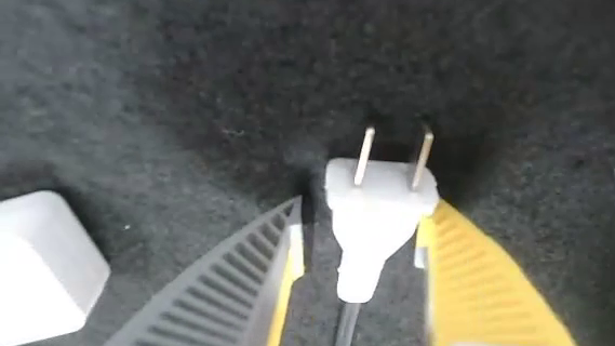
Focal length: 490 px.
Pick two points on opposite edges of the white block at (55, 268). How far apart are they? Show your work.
Actual size ≈ 4.1 cm
Edges: (55, 193), (55, 336)
Size in pixels = 336 - 193 = 143 px
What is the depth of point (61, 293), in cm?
13.1
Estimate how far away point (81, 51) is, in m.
0.11
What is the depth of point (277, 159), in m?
0.13
